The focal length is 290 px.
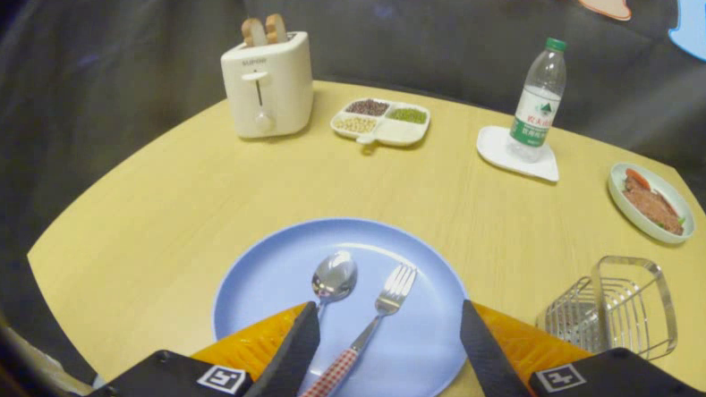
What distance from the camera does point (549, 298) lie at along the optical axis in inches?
8.85

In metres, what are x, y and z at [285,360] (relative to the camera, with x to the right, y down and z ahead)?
(-0.028, 0.071, 0.094)

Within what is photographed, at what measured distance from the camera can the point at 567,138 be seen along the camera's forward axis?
0.467m

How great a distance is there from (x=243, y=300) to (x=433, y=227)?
0.213 m

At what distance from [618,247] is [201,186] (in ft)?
1.878

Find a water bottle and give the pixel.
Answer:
[538,100]

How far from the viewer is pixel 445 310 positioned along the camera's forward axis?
0.220 m

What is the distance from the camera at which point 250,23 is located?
15.64 inches

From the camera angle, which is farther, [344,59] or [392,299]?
[344,59]

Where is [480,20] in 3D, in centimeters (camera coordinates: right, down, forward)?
(26.5, -45.8, 48.6)

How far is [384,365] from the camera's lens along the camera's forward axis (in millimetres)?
191

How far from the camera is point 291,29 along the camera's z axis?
27.66 inches

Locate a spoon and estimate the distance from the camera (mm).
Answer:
(334,275), 255 mm

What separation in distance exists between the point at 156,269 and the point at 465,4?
776 millimetres

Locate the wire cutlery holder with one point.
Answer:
[625, 306]

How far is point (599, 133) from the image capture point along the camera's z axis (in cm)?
50.6

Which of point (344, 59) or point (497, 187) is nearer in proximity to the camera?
point (497, 187)

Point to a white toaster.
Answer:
(267, 87)

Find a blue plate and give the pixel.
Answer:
(267, 289)

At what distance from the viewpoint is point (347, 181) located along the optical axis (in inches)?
14.87

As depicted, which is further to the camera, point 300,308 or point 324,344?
point 324,344

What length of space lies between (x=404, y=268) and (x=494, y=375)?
180mm

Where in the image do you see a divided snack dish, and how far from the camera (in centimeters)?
(381, 120), 48.0 centimeters
